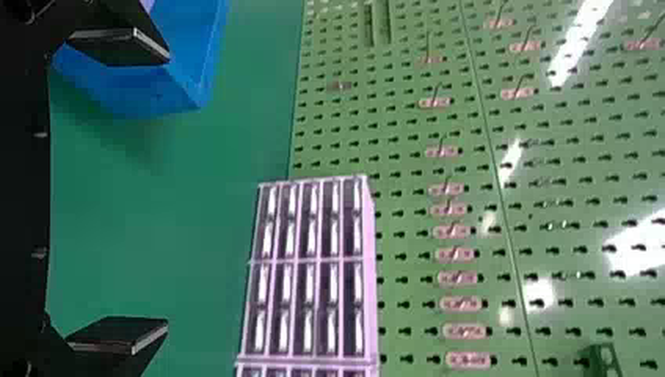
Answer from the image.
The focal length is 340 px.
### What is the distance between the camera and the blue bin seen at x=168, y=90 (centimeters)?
31.3 centimeters

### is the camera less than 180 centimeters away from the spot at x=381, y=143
Yes

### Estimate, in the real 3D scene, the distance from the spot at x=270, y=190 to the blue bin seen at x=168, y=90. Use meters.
0.376 meters

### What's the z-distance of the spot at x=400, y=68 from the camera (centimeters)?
94.9 centimeters

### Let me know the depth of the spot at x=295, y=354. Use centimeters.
54.6 centimeters

